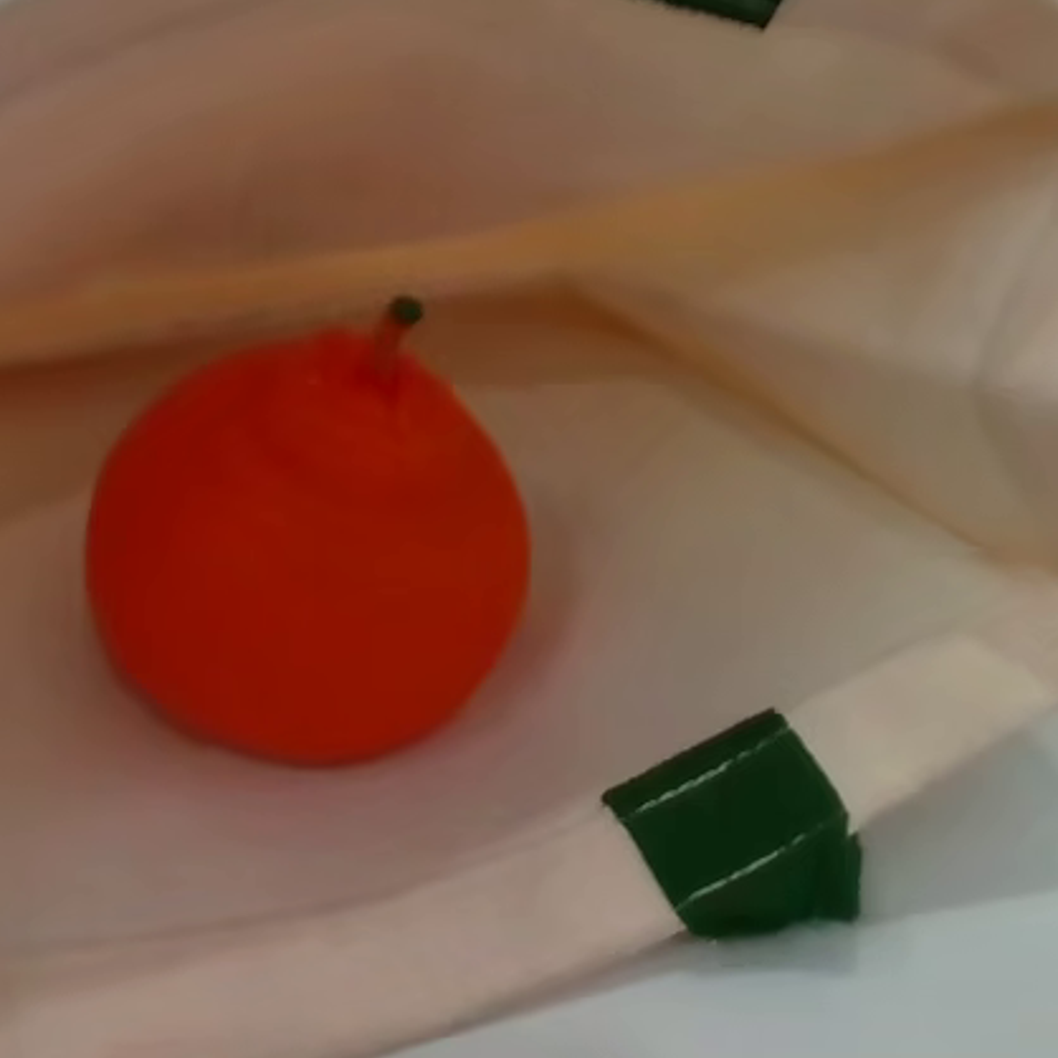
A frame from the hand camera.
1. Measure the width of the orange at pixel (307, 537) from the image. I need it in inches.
Around 3.2 in.
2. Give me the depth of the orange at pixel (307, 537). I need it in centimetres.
Around 28.1 cm.
